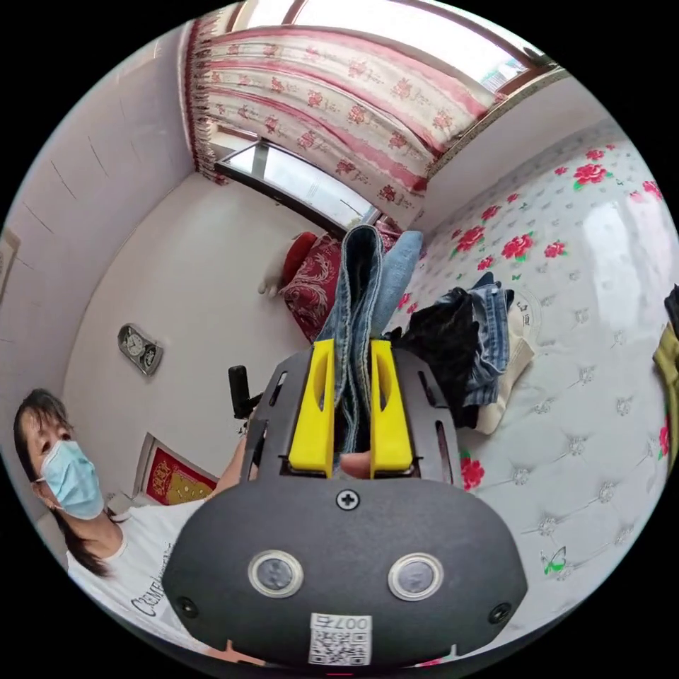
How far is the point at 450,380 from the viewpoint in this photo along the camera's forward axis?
36.1 centimetres
